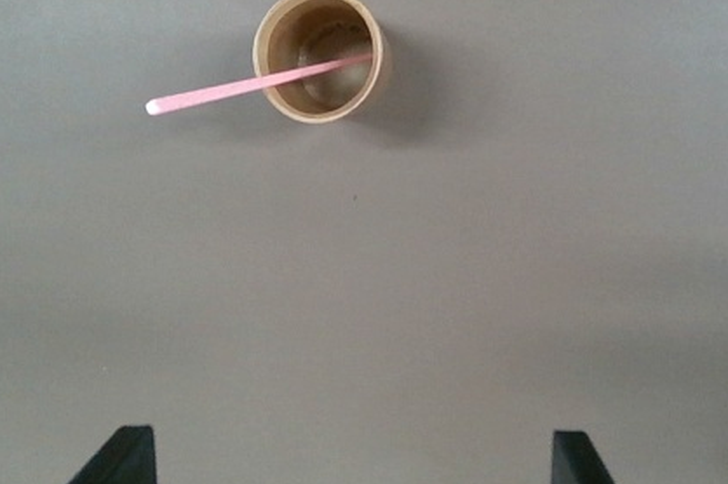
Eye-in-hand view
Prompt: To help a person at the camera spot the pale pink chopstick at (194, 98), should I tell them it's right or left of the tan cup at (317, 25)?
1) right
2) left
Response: 2)

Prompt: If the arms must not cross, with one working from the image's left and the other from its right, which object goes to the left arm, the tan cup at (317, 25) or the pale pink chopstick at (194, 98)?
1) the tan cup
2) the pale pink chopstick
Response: 2)

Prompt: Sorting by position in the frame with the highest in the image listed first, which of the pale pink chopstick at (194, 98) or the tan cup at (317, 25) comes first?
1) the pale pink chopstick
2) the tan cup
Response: 2)

